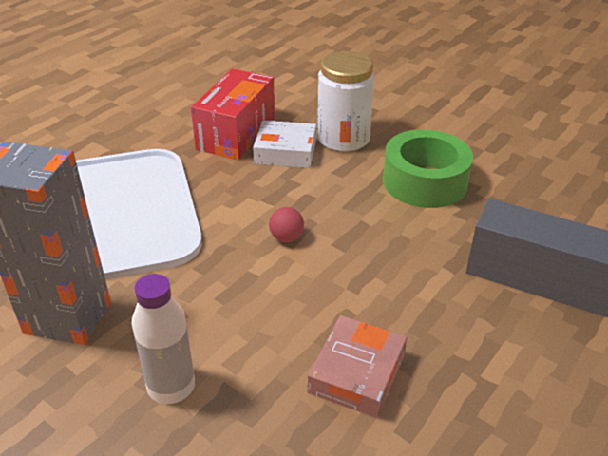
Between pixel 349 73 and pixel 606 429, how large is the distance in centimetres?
52.7

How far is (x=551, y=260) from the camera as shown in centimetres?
74.2

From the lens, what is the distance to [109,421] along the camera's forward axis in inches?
25.63

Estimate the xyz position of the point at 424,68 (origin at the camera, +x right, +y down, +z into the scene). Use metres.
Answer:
(0.207, -0.274, 1.197)

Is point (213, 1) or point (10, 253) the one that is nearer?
point (10, 253)

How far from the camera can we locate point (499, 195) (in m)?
0.922

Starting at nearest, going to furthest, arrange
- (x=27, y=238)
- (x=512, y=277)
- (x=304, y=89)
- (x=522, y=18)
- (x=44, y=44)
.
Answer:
(x=27, y=238)
(x=512, y=277)
(x=304, y=89)
(x=44, y=44)
(x=522, y=18)

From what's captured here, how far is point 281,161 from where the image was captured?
0.966 meters

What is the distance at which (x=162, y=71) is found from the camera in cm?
118.6

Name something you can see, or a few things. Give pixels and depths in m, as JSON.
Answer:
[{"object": "ball", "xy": [286, 224], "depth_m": 0.819}, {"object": "box", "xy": [233, 113], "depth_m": 0.942}]

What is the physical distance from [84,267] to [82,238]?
3.1 cm

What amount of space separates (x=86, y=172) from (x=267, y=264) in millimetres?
313

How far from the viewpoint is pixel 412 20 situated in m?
1.353

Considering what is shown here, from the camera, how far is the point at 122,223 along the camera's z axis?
869mm

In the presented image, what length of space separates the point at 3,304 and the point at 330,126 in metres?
0.480

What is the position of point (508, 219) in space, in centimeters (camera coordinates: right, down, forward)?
(22.6, -0.9, 76.6)

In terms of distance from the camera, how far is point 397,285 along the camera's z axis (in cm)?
79.1

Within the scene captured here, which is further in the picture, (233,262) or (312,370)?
(233,262)
